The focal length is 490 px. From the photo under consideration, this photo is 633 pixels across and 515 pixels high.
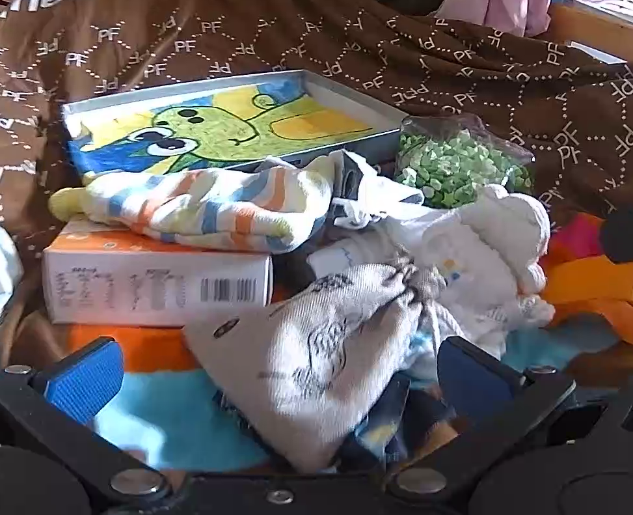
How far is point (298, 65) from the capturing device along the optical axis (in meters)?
0.70

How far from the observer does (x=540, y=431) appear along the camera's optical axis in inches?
3.01

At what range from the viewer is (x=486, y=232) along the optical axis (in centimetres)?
31.4

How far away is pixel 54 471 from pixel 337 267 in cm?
25.0

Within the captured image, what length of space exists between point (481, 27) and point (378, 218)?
517mm

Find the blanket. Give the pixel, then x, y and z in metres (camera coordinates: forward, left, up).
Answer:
(209,49), at (0.690, 0.162, 0.320)

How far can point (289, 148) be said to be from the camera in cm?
52.2

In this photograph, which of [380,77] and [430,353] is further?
[380,77]

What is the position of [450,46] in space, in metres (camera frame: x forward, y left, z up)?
(0.664, -0.206, 0.312)

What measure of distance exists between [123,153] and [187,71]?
22.9 cm

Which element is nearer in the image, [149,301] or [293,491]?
[293,491]

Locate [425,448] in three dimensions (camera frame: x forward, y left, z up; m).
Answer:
(0.203, -0.049, -0.086)

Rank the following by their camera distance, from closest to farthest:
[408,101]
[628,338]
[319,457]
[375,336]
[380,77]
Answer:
[319,457] < [375,336] < [628,338] < [408,101] < [380,77]

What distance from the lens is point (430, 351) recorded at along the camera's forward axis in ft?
0.86

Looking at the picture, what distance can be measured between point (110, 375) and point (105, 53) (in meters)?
0.64

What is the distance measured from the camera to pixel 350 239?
0.30m

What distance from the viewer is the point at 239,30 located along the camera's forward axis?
727mm

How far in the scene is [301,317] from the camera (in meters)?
0.23
